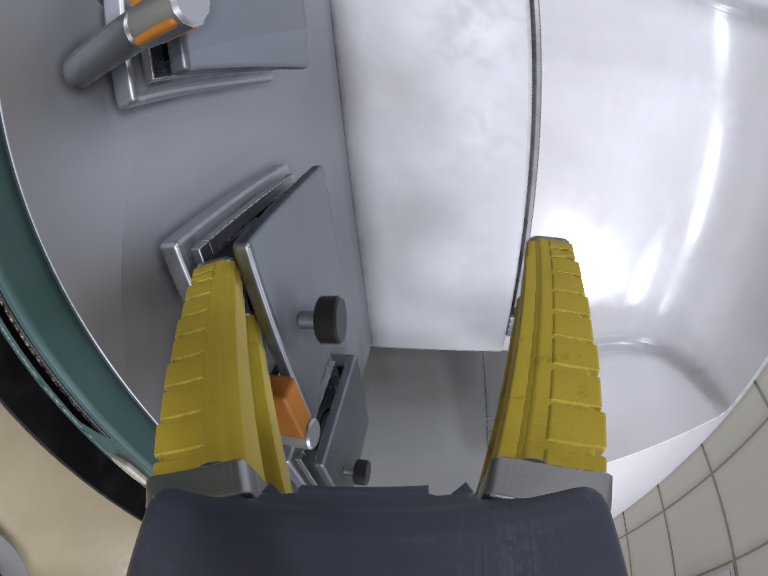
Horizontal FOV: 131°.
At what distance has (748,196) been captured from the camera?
0.28 metres

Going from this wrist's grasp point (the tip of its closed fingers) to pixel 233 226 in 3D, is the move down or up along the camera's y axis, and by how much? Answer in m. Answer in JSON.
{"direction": "up", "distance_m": 0.031}

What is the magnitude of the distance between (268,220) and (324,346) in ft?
0.35

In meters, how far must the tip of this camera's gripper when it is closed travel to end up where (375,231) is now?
0.34

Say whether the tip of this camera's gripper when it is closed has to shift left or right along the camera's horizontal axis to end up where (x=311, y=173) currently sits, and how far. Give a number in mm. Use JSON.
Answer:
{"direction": "left", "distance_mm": 46}

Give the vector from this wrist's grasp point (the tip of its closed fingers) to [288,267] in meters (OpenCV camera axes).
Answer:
(-0.047, -0.009, 0.017)

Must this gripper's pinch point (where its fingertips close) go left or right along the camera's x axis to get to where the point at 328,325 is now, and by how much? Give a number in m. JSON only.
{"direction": "left", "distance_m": 0.026}

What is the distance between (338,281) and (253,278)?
0.436ft

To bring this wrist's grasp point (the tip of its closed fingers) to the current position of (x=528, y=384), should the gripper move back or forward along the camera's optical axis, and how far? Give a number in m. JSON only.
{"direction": "back", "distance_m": 0.077}

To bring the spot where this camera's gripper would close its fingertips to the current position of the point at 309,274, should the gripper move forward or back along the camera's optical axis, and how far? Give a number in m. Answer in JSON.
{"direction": "forward", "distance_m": 0.049}

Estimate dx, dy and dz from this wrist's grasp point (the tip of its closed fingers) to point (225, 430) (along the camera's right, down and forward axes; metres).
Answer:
(-0.035, 0.033, -0.081)

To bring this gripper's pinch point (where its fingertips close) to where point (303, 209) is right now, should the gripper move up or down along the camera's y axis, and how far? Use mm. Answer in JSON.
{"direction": "up", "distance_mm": 44}

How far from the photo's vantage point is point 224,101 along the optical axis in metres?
0.16

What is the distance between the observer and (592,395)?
0.06 m

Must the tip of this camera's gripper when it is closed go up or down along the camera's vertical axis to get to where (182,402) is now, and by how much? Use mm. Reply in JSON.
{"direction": "down", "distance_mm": 30}

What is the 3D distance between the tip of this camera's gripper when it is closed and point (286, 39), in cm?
15.0

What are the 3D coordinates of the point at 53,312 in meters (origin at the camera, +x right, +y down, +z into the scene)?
(-0.117, 0.009, 0.077)

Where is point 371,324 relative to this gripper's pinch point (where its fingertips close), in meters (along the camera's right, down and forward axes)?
(-0.021, 0.064, 0.433)

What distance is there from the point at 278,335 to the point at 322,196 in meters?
0.11

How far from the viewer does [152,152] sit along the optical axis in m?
0.12
